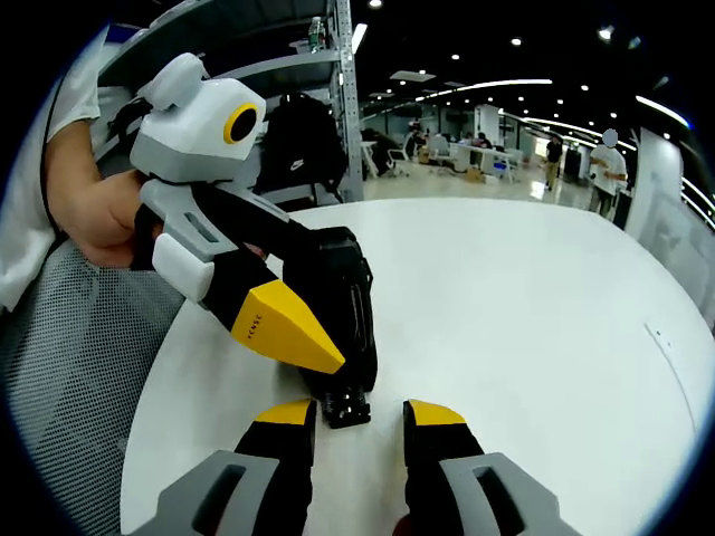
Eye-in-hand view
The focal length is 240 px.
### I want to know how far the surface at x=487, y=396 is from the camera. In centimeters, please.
13.2 cm, roughly.

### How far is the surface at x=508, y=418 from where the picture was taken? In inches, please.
4.5 in, roughly.

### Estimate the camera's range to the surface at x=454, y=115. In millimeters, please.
Around 4555 mm.

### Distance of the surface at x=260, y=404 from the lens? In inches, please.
It's roughly 5.5 in from the lens.

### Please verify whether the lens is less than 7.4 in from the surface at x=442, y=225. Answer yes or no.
No

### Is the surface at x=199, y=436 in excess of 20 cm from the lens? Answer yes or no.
No

